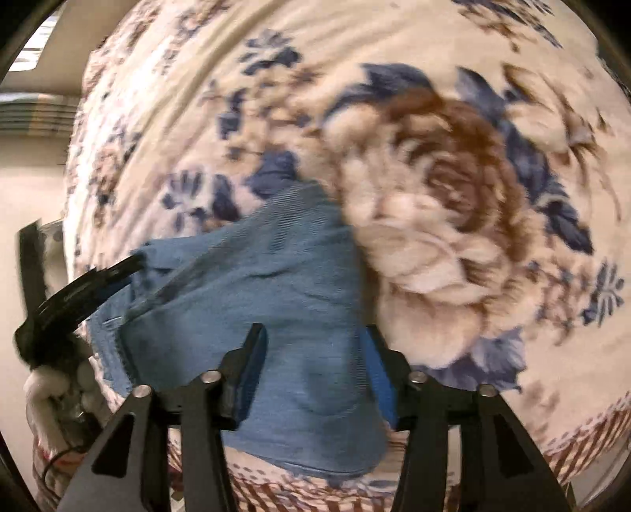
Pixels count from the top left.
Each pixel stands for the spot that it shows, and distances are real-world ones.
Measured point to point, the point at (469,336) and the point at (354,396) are 4 in apart.
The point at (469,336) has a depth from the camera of 5 in.
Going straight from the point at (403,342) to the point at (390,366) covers 3 in.
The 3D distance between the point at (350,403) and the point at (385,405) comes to 3 in.
